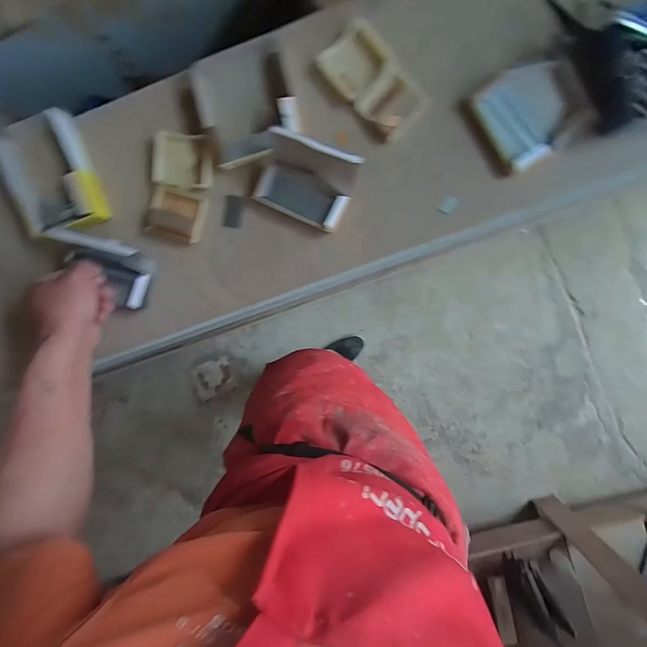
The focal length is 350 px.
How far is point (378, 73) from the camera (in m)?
0.463
